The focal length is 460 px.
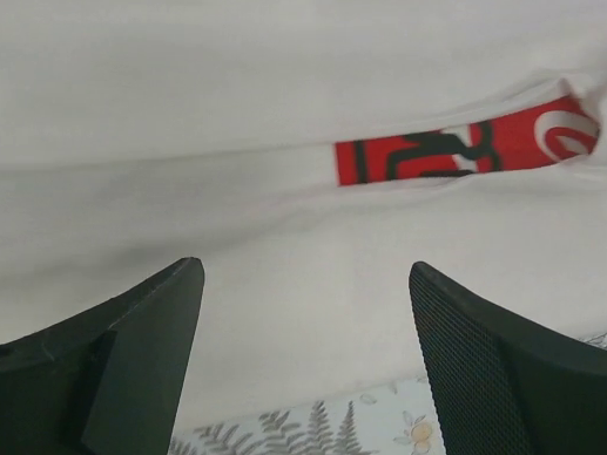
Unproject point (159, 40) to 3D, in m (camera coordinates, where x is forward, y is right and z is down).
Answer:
(0.236, -0.075, -0.097)

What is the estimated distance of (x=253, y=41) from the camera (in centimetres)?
24.1

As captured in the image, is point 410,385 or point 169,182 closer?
point 169,182

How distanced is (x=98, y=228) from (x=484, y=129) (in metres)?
0.221

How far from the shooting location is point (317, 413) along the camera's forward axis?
271 mm

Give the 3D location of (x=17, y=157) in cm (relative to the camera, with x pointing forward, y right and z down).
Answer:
(23.5, -14.8, -3.6)

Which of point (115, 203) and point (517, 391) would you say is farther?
point (115, 203)

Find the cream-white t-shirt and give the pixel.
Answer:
(292, 70)

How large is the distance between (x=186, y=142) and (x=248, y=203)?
4.6 centimetres

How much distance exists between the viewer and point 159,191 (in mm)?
245

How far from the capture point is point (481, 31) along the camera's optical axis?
253 millimetres

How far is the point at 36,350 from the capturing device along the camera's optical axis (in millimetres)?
76

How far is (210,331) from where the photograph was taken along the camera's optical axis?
0.847 ft

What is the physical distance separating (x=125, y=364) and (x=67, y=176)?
181 millimetres

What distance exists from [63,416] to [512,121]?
0.868ft

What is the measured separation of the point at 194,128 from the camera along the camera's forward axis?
0.244 metres

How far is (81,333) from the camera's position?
0.086m

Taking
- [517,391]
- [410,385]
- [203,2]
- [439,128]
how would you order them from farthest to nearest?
1. [410,385]
2. [439,128]
3. [203,2]
4. [517,391]
